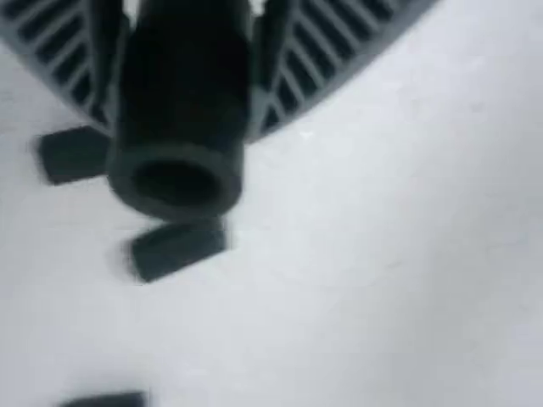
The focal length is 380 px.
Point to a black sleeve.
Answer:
[178, 127]

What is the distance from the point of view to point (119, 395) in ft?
0.802
